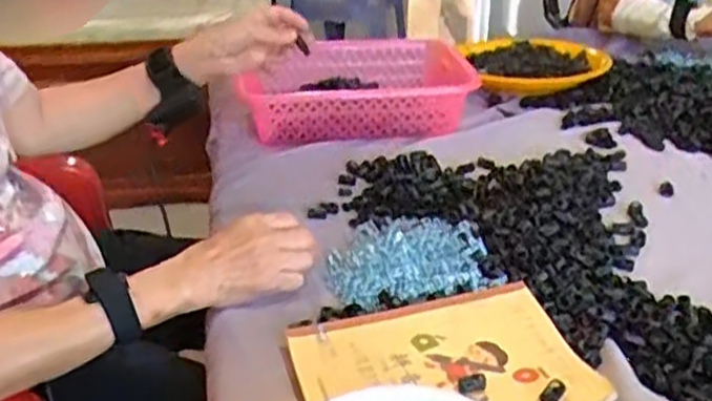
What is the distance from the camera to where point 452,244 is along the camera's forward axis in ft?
2.20

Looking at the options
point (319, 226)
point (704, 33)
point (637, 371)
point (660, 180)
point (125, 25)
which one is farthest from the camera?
point (125, 25)

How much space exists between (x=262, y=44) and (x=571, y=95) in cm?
45.2

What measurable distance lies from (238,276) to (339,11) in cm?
176.1

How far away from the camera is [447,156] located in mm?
856

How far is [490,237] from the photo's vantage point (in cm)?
67.6

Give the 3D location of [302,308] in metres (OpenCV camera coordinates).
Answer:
(-0.045, 0.090, 0.620)

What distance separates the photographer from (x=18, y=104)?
0.76 m

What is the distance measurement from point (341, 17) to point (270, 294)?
68.69 inches

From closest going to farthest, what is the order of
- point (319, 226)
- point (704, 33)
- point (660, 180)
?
point (319, 226)
point (660, 180)
point (704, 33)

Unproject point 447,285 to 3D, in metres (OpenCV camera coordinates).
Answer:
(0.078, 0.072, 0.629)

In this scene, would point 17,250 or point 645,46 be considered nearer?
point 17,250

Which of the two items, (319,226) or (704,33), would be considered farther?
(704,33)

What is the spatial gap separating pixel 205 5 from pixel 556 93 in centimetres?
88.8

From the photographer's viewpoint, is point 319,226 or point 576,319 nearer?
point 576,319

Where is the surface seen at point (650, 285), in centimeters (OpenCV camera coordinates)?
(26.0, 7.5, 65.3)

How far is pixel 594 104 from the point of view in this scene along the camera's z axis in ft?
3.30

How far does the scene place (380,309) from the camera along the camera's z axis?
61.6 centimetres

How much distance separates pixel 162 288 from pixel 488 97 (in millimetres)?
592

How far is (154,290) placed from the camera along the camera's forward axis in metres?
0.61

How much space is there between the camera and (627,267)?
0.68 metres

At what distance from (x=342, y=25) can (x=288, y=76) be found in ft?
4.36

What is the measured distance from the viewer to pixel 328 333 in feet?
1.92
